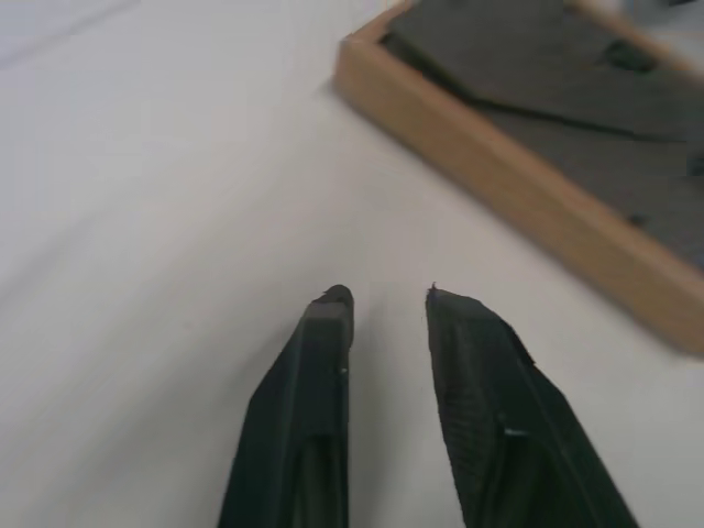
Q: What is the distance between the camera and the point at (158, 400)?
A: Close to 10.9 centimeters.
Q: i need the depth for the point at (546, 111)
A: Maybe 15.1 centimeters.
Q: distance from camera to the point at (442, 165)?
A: Around 15.7 centimeters.
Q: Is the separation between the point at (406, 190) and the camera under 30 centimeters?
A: Yes.
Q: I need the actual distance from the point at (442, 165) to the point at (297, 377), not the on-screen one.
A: roughly 11.3 centimeters
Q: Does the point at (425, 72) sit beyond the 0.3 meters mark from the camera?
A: No.
